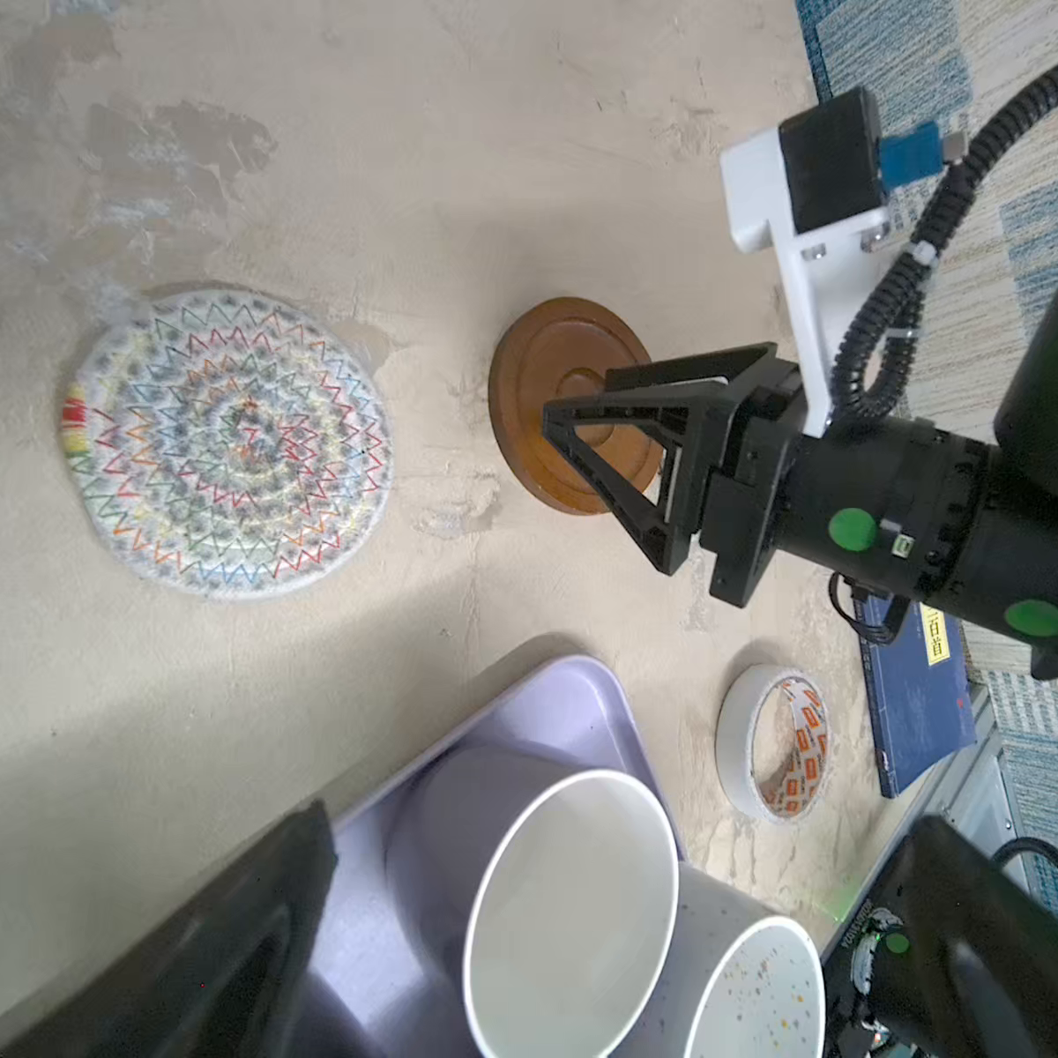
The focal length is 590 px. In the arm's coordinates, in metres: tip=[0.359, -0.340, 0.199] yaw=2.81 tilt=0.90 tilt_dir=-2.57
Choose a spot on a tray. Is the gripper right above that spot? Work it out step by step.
Tray: at (563, 711)
Where the gripper would land: (325, 725)
Offset right in the picture: about 0.110 m
Offset up in the picture: about -0.002 m
Picture right, in the arm's axes = (cos(yaw), sin(yaw)) = (cos(2.81), sin(2.81)) = (-0.946, 0.326)
Picture up, in the arm's axes = (-sin(yaw), cos(yaw)) = (-0.326, -0.946)
Move = offset right * picture right + offset up * picture up = 0.110 * (-0.946, 0.326) + (-0.002) * (-0.326, -0.946) = (-0.103, 0.038) m
New position = tip + move = (0.359, -0.340) + (-0.103, 0.038) = (0.256, -0.302) m
Length of the move = sqrt((-0.103)^2 + 0.038^2) = 0.110 m
Lined up (within 0.02 m)? 0.110 >= 0.02, so no
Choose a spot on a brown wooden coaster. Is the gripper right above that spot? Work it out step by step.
Brown wooden coaster: at (569, 339)
Where the gripper would land: (325, 725)
Offset right in the picture: about 0.099 m
Offset up in the picture: about 0.175 m
Picture right, in the arm's axes = (cos(yaw), sin(yaw)) = (cos(2.81), sin(2.81)) = (-0.946, 0.326)
Picture up, in the arm's axes = (-sin(yaw), cos(yaw)) = (-0.326, -0.946)
Move = offset right * picture right + offset up * picture up = 0.099 * (-0.946, 0.326) + 0.175 * (-0.326, -0.946) = (-0.151, -0.133) m
New position = tip + move = (0.359, -0.340) + (-0.151, -0.133) = (0.208, -0.473) m
Length of the move = sqrt((-0.151)^2 + (-0.133)^2) = 0.201 m
Lined up (within 0.02 m)? 0.201 >= 0.02, so no
